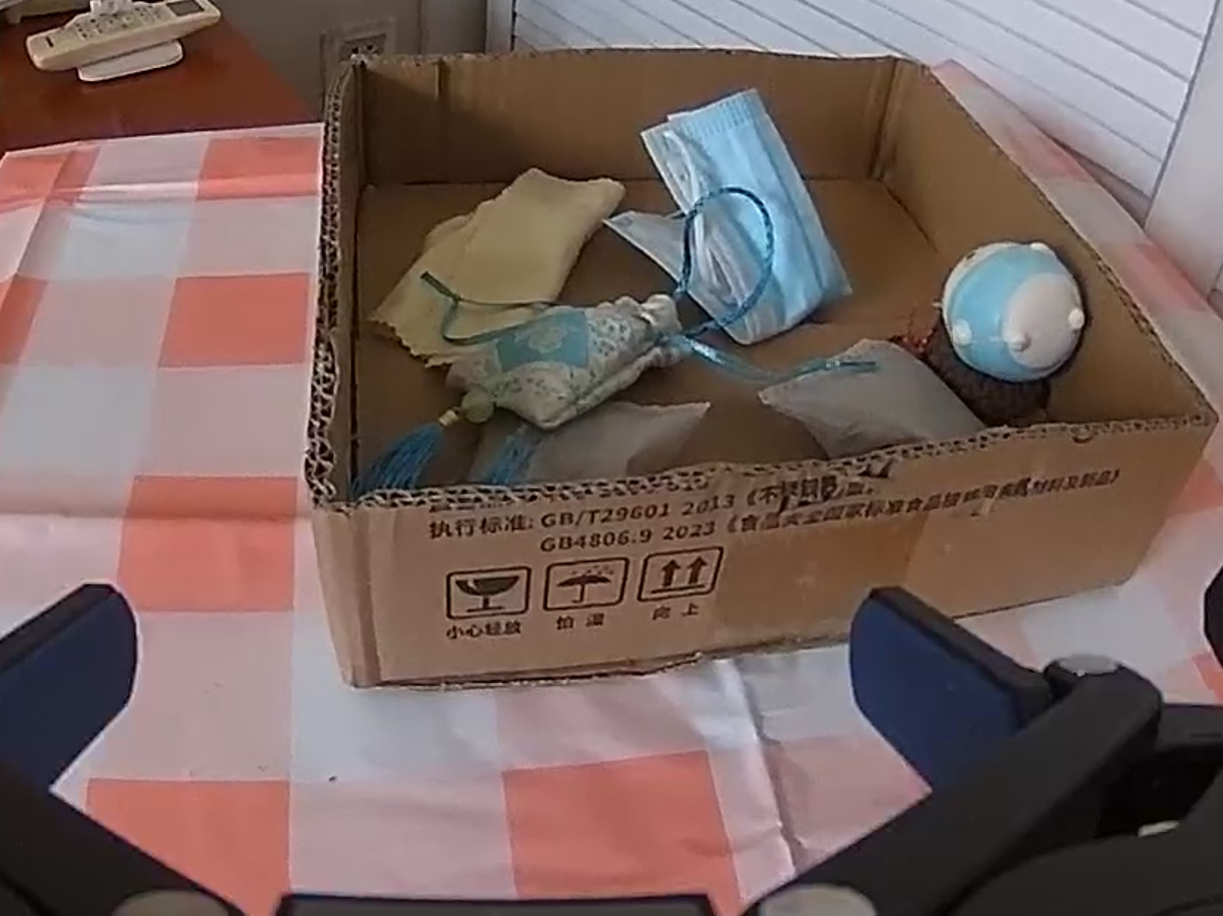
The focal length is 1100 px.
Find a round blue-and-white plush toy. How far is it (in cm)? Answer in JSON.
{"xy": [1009, 300], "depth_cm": 32.4}
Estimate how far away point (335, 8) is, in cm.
108.4
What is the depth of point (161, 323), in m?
0.412
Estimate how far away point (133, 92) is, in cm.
69.2
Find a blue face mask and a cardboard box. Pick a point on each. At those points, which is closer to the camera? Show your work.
Blue face mask: at (747, 247), depth ≈ 38.2 cm
Cardboard box: at (756, 546), depth ≈ 26.6 cm
Compare the depths: 26.6 < 38.2
Closer to the camera: cardboard box
